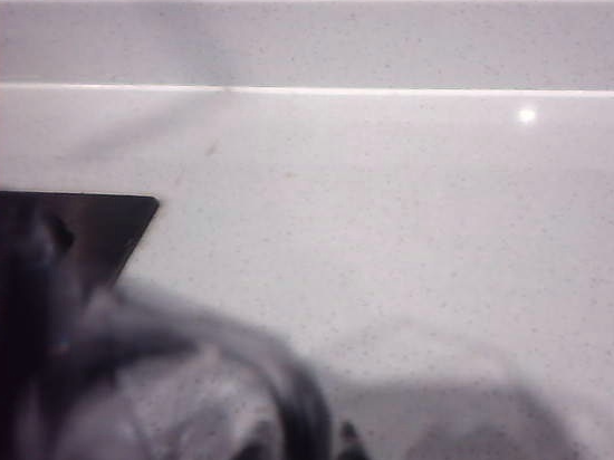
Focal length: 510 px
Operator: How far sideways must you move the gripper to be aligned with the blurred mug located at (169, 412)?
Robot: 4.7 cm to the left
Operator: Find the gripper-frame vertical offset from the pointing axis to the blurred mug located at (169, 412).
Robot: 4.5 cm down
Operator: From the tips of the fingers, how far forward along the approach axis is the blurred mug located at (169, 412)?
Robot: 3.9 cm
